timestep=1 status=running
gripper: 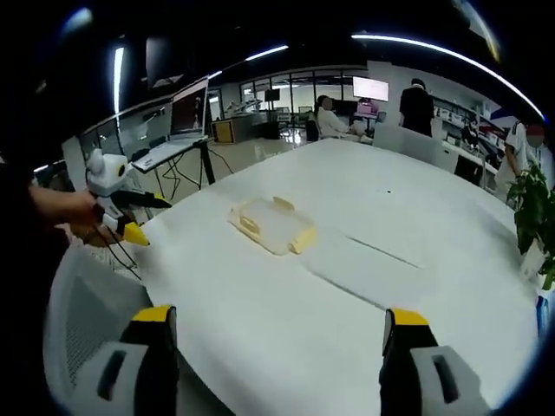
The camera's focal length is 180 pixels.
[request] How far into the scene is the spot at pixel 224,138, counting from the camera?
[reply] 464.6 centimeters.
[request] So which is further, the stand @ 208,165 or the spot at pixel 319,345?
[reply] The stand @ 208,165.
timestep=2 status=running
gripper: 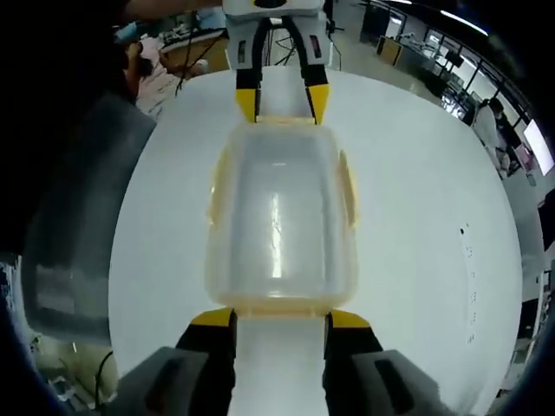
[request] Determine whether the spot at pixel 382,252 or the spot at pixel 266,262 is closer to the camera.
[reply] The spot at pixel 266,262.
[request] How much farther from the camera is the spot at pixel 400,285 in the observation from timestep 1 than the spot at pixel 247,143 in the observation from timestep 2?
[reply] 4.1 centimeters.
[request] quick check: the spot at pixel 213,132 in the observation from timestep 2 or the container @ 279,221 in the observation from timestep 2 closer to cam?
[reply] The container @ 279,221 in the observation from timestep 2.
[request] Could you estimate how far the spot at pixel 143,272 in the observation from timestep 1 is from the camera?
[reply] 28.3 centimeters.
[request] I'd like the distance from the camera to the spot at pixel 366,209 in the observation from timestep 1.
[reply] 40.1 centimeters.
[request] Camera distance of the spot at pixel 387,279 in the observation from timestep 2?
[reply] 18.4 centimeters.
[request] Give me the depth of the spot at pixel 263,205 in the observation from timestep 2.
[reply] 17.5 centimeters.
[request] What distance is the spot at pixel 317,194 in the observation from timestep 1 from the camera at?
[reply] 47.1 centimeters.
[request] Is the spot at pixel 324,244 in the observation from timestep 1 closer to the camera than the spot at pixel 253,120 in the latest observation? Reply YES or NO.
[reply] NO.
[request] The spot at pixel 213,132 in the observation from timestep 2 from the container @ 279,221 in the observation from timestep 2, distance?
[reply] 20.9 centimeters.
